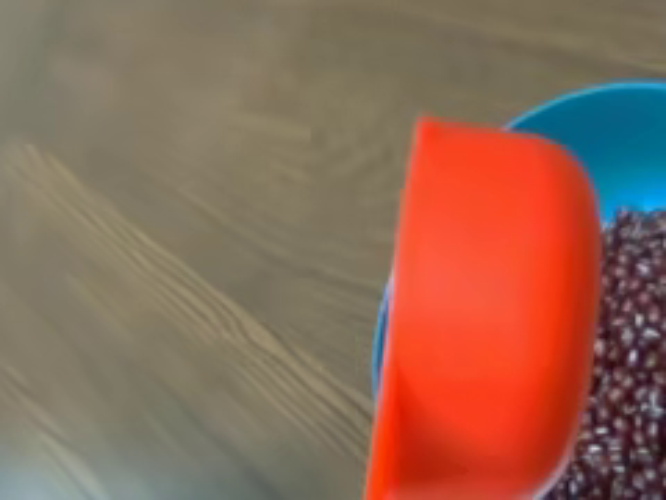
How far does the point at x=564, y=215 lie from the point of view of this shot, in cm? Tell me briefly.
The estimated depth of the point at x=564, y=215 from the camera is 12.5cm.

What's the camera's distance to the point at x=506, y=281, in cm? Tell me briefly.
The distance between the lens and the point at x=506, y=281 is 11.9cm.

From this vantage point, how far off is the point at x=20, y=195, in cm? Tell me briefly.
The camera is separated from the point at x=20, y=195 by 88.2cm.

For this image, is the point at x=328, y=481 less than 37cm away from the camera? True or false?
false

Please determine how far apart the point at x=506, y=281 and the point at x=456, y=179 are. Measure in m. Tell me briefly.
The Euclidean distance from the point at x=506, y=281 to the point at x=456, y=179 measures 0.017m.

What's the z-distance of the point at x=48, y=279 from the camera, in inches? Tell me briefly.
The camera sees the point at x=48, y=279 at a depth of 30.8in.

